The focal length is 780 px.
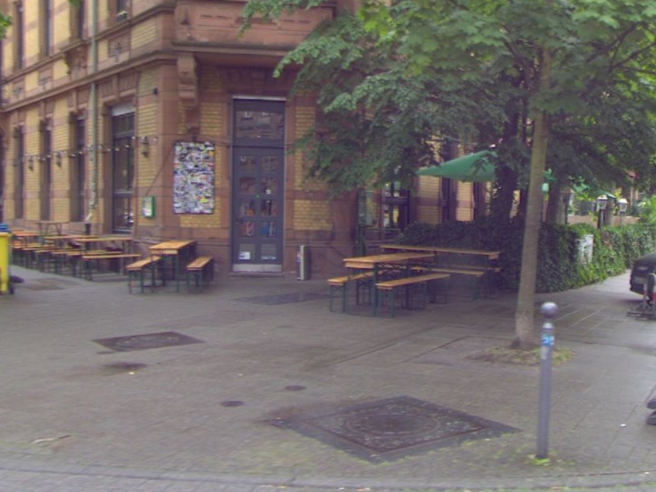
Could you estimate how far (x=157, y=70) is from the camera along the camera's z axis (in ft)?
53.4

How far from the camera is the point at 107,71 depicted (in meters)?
18.2

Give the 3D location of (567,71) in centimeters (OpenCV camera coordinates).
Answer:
(237, -166, 753)

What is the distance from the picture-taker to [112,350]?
833 centimetres

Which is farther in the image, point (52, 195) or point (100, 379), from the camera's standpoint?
point (52, 195)

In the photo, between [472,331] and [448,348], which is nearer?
[448,348]

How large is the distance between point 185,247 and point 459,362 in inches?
373

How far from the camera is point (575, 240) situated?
16838 millimetres

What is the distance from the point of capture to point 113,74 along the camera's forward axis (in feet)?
59.2

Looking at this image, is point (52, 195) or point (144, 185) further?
point (52, 195)

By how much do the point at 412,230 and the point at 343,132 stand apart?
8.39ft

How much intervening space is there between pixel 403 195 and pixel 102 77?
7502 mm

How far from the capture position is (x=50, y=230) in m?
20.4

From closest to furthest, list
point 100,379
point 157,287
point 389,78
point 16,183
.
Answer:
point 100,379 < point 389,78 < point 157,287 < point 16,183

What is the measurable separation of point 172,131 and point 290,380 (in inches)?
406

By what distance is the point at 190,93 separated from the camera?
15540mm

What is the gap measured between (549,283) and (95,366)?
9.79 meters

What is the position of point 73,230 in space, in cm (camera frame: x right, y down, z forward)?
(-627, -37, 2041)

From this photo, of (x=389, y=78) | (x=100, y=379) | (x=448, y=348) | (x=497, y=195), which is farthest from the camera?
(x=497, y=195)

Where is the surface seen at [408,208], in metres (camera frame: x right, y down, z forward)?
(2.01, -0.89, 19.36)

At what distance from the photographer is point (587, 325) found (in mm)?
10300

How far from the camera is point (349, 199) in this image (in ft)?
54.4

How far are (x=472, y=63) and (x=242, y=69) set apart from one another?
10014 millimetres
